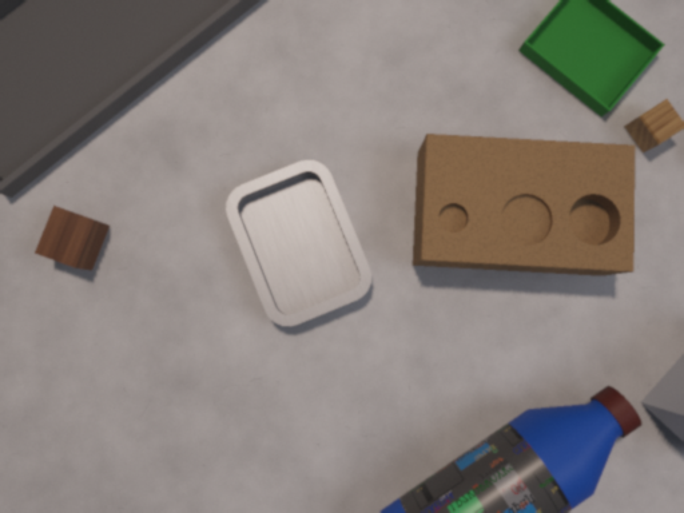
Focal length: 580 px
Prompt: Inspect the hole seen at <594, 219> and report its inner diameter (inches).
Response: 1.3

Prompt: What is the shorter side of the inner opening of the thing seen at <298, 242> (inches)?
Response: 2.4

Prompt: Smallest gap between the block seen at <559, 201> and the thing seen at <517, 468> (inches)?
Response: 2.9

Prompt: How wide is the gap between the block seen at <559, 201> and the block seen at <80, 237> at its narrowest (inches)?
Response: 8.5

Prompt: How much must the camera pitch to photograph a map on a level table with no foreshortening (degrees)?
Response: 5

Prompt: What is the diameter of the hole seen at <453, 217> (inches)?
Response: 0.7

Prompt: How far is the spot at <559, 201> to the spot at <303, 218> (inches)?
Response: 6.6

